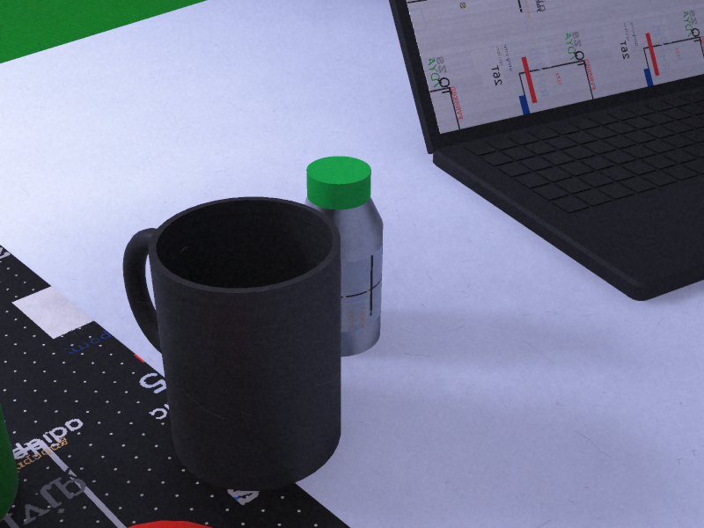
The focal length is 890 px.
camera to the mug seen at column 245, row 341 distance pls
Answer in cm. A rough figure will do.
33 cm.
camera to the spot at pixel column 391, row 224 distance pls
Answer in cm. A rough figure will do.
56 cm.
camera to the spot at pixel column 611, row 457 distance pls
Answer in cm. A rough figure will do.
38 cm.
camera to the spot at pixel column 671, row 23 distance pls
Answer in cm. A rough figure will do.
73 cm.
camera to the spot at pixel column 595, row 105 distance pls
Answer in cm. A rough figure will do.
69 cm.
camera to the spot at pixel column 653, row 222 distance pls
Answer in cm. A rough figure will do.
54 cm.
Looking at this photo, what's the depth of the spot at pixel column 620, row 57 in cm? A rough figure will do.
70 cm.
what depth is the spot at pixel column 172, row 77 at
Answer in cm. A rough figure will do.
78 cm.
